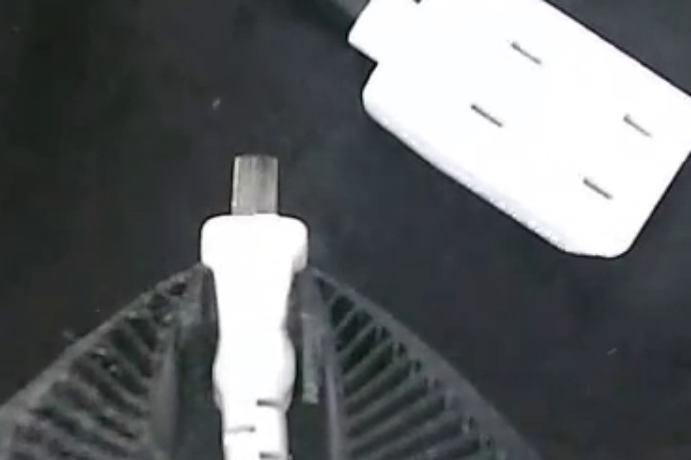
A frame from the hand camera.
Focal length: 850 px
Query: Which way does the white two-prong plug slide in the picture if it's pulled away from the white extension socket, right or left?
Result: Left
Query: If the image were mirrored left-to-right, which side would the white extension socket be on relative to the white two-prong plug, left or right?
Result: Left
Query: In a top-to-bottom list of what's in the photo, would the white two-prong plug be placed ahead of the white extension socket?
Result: No
